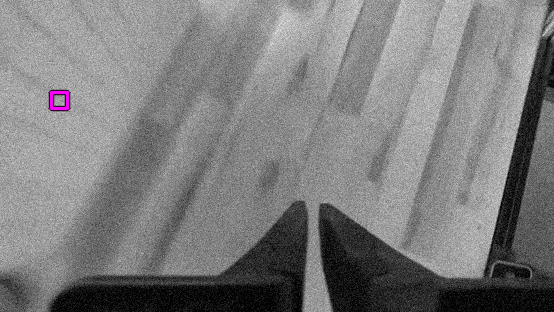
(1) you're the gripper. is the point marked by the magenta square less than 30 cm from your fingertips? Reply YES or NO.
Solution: YES.
